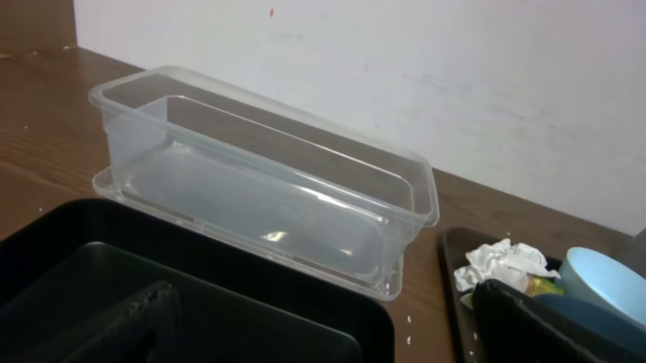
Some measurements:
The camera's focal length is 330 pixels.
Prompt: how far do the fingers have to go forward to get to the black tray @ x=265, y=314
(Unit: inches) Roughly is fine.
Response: About 5 in.

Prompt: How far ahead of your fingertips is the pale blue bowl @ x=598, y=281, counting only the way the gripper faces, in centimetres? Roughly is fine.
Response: About 22 cm.

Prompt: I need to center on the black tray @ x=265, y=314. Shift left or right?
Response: Left.

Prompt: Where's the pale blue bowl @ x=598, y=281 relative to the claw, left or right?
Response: Right.

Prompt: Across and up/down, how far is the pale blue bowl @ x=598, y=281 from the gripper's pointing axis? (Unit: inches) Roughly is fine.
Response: Right by 13 in and down by 8 in.

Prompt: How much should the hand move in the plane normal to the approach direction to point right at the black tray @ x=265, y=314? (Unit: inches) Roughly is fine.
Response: Left by 2 in and down by 6 in.

